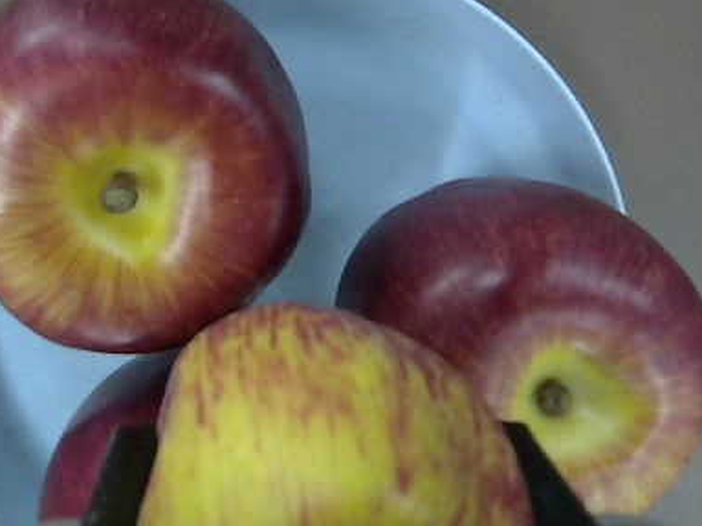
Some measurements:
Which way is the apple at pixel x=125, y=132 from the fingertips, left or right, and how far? 36 millimeters to the left.
